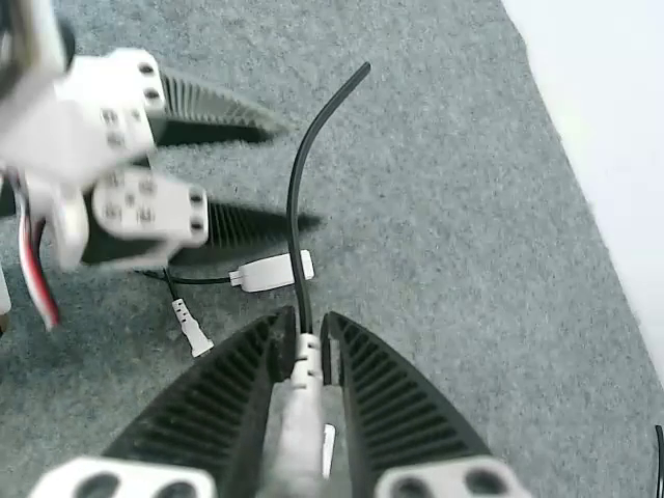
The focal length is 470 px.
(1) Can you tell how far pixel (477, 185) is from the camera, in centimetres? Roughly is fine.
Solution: I'd say 42 cm.
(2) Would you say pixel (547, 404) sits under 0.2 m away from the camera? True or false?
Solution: false
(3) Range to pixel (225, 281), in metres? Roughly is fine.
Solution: Depth: 0.33 m.
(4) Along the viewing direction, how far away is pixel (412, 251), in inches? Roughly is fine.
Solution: Roughly 15 in from the viewpoint.
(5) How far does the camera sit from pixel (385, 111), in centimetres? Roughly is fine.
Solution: Its depth is about 40 cm.
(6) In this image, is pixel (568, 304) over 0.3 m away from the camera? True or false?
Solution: true
